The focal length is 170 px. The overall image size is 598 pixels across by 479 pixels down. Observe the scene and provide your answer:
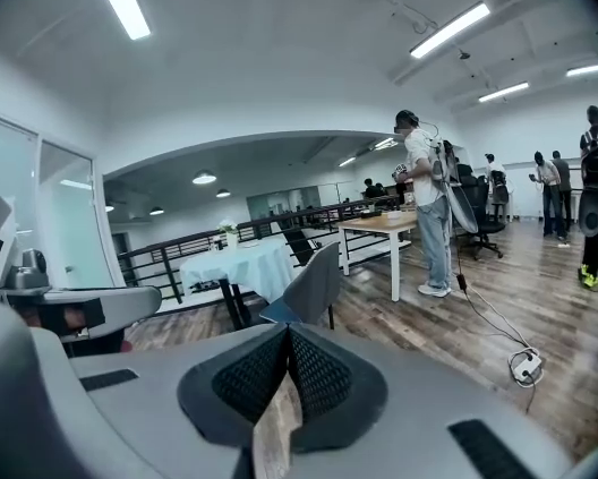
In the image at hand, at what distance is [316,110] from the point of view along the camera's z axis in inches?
88.85

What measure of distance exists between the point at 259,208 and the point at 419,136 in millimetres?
4773

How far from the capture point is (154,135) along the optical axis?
64.27 inches

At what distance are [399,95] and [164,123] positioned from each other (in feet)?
14.460

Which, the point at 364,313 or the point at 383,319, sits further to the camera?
the point at 364,313

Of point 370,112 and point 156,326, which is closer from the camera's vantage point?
point 156,326

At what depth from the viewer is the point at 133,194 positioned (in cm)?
395.5

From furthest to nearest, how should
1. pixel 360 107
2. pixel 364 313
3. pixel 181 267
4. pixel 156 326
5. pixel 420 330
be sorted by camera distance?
1. pixel 360 107
2. pixel 156 326
3. pixel 364 313
4. pixel 181 267
5. pixel 420 330

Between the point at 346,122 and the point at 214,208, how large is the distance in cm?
448.4

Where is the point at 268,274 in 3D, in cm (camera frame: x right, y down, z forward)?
(-22.5, 26.6, 126.2)

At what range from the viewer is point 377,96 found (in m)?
2.584

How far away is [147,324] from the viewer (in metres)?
1.667

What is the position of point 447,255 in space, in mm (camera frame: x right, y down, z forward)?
(1403, 152, 1332)

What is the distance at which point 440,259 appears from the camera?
1308mm

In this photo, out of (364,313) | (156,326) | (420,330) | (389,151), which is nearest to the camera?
(420,330)

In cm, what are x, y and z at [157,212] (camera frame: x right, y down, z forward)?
(-454.7, -87.5, 450.1)

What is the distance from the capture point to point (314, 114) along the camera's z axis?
7.392 feet

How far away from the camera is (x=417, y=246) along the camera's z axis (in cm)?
291.4

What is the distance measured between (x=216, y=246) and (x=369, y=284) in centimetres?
181.7

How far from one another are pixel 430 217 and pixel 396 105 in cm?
308.4

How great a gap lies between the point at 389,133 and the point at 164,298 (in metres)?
4.775

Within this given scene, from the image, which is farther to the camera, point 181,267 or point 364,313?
point 364,313

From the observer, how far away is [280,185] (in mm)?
5511
